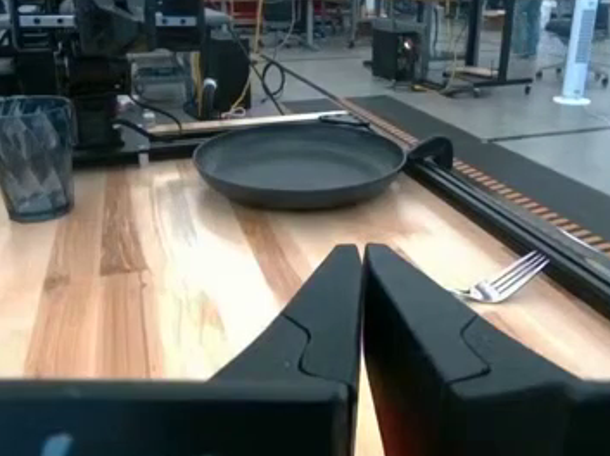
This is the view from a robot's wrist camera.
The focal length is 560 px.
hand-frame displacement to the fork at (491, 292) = 13 cm right, 18 cm down and 28 cm forward.
